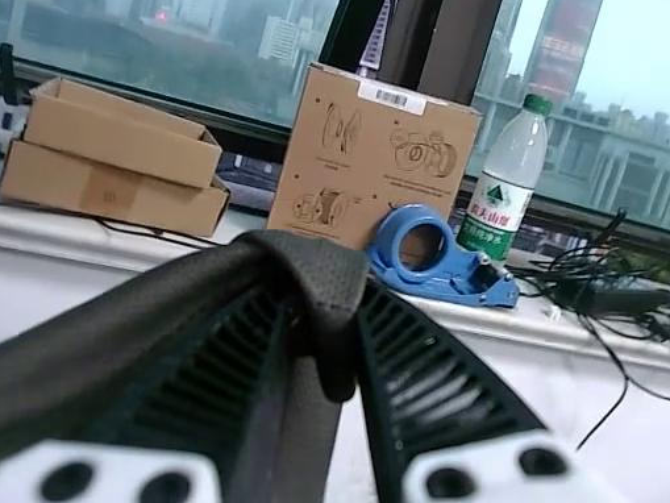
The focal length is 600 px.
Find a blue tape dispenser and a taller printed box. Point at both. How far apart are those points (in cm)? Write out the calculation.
Blue tape dispenser: at (462, 275), depth ≈ 63.3 cm
Taller printed box: at (374, 146), depth ≈ 61.7 cm
Offset in the image plane ≈ 16.5 cm
Depth offset = 63.3 - 61.7 = 1.6 cm
Total distance = sqrt(offset in the image plane^2 + depth offset^2) = sqrt(16.5^2 + 1.6^2) = 16.6 cm
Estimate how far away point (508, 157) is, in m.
0.689
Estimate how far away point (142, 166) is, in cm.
54.1
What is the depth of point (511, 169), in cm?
68.5
